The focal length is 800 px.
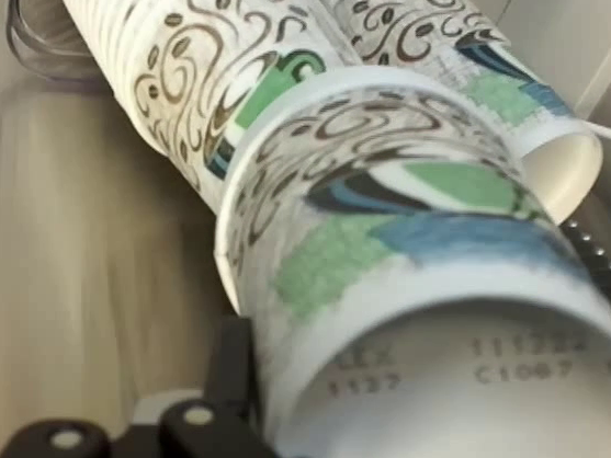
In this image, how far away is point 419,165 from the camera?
0.148 meters

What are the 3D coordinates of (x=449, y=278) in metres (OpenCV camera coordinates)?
(0.020, 0.007, 0.112)

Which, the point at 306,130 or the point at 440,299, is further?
the point at 306,130

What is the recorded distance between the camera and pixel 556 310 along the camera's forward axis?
0.364 feet

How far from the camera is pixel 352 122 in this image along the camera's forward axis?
174 mm

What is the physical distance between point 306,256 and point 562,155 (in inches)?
8.40

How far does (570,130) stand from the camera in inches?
11.96

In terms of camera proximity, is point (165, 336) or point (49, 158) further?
point (49, 158)

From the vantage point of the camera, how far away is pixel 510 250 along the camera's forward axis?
0.392 feet

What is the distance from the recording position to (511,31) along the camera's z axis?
633 mm

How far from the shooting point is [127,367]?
0.265 metres

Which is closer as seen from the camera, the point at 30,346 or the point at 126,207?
the point at 30,346

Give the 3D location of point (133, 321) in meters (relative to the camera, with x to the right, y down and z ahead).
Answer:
(-0.062, 0.033, 0.283)

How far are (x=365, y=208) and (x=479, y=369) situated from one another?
0.033 meters

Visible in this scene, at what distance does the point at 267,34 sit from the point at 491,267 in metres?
0.137

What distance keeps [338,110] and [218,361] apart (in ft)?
0.231

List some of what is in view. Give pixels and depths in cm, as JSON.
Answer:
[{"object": "cups", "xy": [400, 236], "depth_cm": 12.4}]

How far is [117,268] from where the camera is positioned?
0.302m
